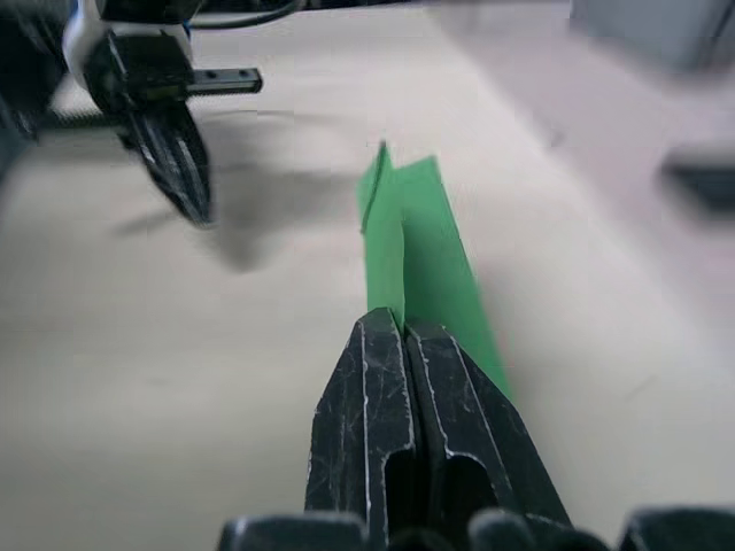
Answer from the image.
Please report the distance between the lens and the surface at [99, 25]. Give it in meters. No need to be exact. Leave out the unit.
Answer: 0.23
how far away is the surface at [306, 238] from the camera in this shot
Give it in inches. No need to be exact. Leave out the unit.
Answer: 10
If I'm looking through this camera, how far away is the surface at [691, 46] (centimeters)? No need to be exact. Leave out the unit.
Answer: 40
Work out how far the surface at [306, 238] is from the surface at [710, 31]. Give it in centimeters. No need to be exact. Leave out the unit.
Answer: 42
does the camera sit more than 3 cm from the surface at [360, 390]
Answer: yes
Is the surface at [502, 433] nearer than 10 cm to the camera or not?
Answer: yes
